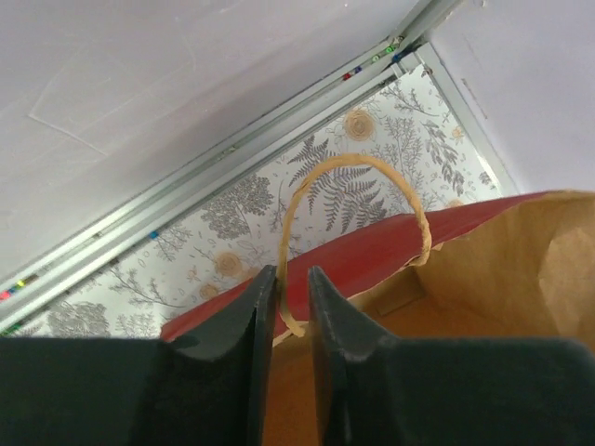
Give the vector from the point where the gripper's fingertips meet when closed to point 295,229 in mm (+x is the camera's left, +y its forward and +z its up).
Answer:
(2, 296, 17)

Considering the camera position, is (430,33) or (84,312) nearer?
(84,312)

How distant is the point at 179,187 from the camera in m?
0.447

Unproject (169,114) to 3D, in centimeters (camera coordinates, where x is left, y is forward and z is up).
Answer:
(9.7, 26.7, 8.4)

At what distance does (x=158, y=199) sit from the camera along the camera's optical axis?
1.457 ft

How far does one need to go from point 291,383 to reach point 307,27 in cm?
36.1

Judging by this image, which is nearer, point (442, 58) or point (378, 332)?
point (378, 332)

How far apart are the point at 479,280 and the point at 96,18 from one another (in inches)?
13.41

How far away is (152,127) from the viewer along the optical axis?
270 millimetres

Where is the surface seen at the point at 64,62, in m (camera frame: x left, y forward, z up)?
(0.097, 0.147, 0.069)

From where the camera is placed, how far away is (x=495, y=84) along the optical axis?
44.1 cm

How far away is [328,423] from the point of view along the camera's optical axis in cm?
6.5

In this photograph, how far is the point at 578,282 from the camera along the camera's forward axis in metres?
0.233

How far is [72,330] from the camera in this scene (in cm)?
39.7

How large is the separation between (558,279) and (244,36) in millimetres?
264

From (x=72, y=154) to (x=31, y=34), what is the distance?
118 mm

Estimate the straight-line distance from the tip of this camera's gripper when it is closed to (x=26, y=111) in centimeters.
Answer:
14.0

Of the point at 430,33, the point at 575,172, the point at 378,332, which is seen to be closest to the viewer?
the point at 378,332

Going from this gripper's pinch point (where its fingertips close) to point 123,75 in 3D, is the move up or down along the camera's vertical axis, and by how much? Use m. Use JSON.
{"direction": "up", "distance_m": 0.096}

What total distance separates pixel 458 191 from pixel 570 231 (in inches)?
10.58

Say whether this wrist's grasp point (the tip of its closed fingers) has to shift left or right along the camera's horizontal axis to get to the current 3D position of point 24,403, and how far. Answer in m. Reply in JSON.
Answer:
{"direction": "left", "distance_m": 0.020}

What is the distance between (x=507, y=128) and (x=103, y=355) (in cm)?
54.3

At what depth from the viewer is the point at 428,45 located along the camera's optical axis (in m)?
0.489

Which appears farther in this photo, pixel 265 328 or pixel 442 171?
pixel 442 171

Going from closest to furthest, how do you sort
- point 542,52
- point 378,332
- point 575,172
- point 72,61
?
point 378,332 → point 72,61 → point 542,52 → point 575,172

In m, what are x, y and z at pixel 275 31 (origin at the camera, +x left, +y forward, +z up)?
(0.017, 0.245, 0.135)

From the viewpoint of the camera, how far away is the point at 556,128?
0.405 meters
